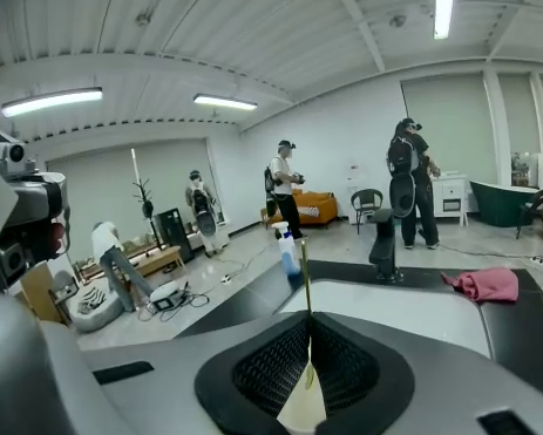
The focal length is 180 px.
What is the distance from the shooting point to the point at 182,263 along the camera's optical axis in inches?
113.31

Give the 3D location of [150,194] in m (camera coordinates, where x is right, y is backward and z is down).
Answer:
(-2.376, -3.276, -0.457)

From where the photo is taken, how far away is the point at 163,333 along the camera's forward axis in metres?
1.417

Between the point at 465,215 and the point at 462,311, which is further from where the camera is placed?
the point at 465,215

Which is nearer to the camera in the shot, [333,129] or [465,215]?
[465,215]

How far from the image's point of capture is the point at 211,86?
2.402 metres

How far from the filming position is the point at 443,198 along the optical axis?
1.807 metres

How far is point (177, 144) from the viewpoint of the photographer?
3.572 meters

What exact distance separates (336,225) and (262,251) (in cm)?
145.7

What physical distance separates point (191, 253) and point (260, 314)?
10.800 ft

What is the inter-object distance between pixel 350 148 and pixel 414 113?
4.323 feet

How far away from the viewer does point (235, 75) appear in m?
2.258

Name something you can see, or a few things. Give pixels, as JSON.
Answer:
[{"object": "spoon", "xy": [305, 270]}]

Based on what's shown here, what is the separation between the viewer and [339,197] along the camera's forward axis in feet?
10.895

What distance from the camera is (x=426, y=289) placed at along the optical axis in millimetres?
284

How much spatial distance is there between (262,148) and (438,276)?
4.297 m

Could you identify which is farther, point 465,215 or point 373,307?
point 465,215

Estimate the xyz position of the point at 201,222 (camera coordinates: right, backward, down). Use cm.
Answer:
(-127.0, -319.7, 7.9)
